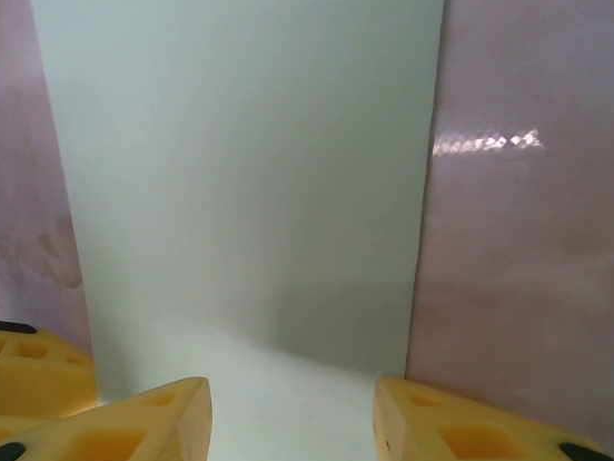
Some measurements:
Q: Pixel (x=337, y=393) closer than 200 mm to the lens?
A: Yes
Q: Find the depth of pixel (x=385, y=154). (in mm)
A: 84
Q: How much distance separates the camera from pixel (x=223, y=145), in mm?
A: 103
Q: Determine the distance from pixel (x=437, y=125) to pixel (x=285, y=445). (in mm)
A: 90
